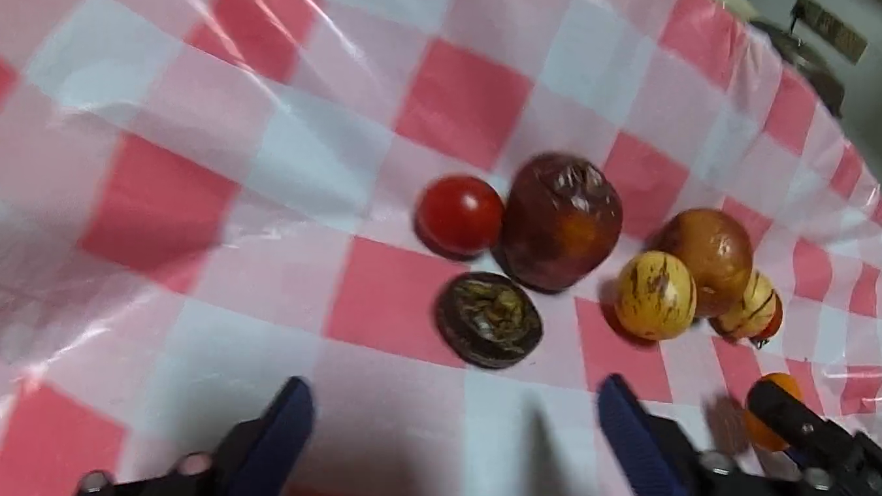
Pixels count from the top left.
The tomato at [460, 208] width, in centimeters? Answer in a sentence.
To fit around the tomato at [460, 208], the fingers should spread 3.9 cm.
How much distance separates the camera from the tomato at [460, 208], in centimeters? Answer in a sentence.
The tomato at [460, 208] appears at a camera distance of 17.7 cm.
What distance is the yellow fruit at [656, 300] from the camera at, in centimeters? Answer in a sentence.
The depth of the yellow fruit at [656, 300] is 17.5 cm.
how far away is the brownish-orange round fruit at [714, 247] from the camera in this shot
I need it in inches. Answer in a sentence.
The brownish-orange round fruit at [714, 247] appears at a camera distance of 7.6 in.
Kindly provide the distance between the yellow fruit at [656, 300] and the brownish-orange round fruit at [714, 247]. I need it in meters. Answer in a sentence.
A straight line from the yellow fruit at [656, 300] to the brownish-orange round fruit at [714, 247] would be 0.059 m long.
